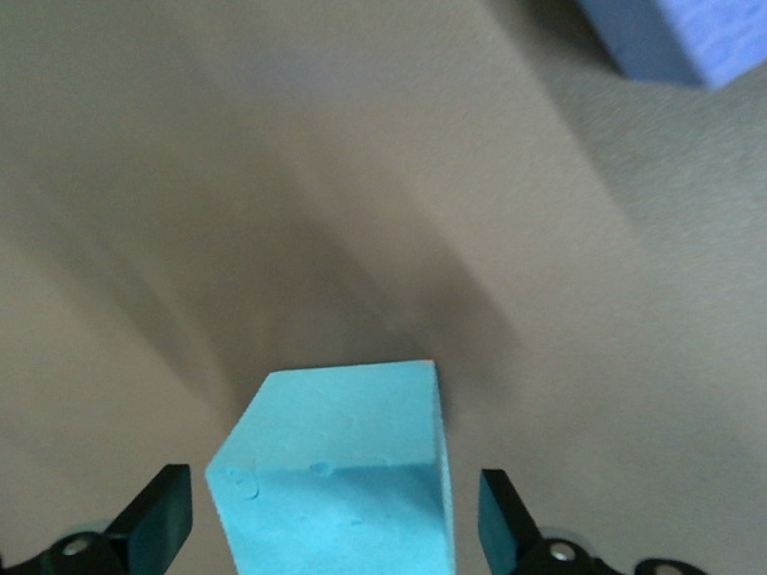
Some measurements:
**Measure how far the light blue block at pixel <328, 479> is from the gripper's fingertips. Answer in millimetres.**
About 50 mm

